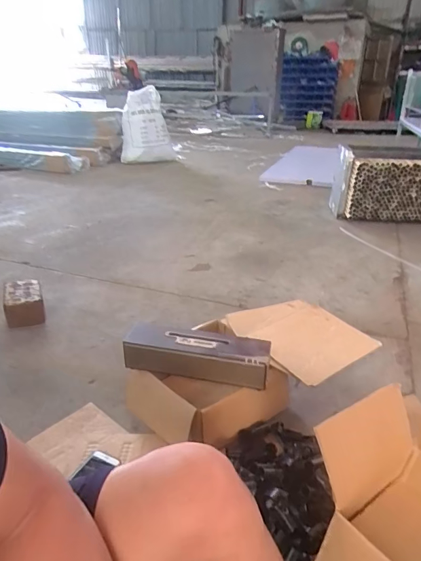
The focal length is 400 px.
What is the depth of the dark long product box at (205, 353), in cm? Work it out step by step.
Edge pixels: (122, 342), (268, 366)
True span ≈ 39.3 cm
Span in pixels = √((268 - 122)² + (366 - 342)²) = 148 px
Distance = focal length · true span / span in pixels = 400 · 39.3 / 148 = 106.2 cm
